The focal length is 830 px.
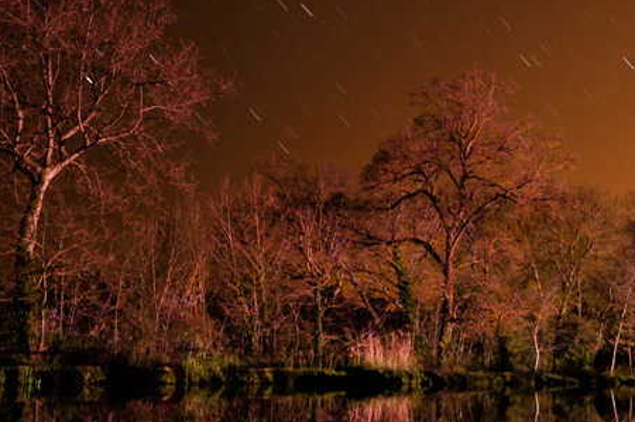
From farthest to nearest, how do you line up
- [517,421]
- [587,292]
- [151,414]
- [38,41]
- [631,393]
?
1. [587,292]
2. [631,393]
3. [38,41]
4. [517,421]
5. [151,414]

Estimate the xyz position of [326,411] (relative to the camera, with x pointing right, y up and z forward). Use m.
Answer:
(0.19, -4.04, 17.11)

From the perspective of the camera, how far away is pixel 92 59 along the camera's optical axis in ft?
75.7

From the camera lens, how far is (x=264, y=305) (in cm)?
2950

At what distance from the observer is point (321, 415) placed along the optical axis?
1603cm

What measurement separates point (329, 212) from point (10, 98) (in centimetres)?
1515

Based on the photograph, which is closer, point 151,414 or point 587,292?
point 151,414

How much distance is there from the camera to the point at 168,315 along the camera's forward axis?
24.8m

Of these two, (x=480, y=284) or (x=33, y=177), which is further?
(x=480, y=284)

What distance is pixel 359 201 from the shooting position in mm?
35191

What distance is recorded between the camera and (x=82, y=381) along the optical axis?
20365 millimetres

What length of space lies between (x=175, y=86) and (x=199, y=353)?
7613 millimetres

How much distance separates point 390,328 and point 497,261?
5372 mm

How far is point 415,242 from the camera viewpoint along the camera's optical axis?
34.3 metres

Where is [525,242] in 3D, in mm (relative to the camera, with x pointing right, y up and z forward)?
(10041, -1476, 40202)

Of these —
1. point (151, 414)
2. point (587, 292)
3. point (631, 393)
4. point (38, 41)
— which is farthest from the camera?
point (587, 292)

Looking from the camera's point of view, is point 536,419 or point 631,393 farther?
point 631,393

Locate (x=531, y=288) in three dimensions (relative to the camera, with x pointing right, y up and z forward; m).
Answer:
(9.60, -3.46, 37.53)

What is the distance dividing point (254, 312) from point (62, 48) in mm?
10478

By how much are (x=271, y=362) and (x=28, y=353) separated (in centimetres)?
821

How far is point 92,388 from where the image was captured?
20.3 m

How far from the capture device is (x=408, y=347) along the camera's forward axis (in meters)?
28.6

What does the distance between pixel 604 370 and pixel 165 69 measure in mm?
29830
